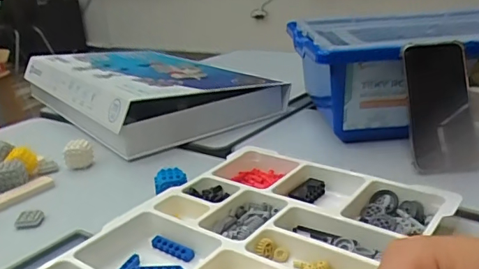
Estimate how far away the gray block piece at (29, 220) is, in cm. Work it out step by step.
Edges: (15, 221), (44, 217)
Real size ≈ 3.3 cm
Size in pixels = √((44 - 15)² + (221 - 217)²) = 29 px
Focal length ≈ 480 px
Depth = focal length · real size / size in pixels = 480 · 3.3 / 29 = 54.6 cm
